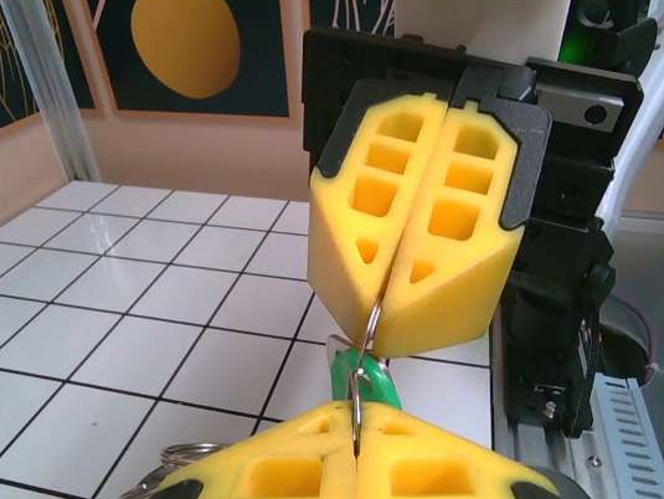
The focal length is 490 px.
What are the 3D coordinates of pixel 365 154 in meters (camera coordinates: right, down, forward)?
(0.008, -0.023, 0.120)

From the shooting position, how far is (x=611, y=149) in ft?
0.481

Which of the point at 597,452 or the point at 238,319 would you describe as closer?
the point at 597,452

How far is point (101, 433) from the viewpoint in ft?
1.400

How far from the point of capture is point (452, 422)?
42.1cm

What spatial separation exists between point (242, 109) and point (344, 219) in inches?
28.34

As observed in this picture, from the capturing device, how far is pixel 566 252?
0.528 ft

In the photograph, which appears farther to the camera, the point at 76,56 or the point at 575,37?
the point at 76,56

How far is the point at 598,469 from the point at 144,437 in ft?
1.223

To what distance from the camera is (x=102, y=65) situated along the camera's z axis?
0.801 m

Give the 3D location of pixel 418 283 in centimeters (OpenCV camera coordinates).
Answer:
(1.8, 0.7, 10.1)

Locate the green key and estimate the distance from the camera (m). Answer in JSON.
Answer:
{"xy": [374, 386], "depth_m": 0.104}

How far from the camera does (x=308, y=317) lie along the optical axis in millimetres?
542

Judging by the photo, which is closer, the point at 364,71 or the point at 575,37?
the point at 364,71

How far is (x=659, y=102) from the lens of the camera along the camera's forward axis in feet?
1.255

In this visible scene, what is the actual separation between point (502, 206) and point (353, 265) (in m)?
0.037

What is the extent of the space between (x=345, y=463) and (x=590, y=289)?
14.74 inches

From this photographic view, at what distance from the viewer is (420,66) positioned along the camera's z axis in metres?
0.145
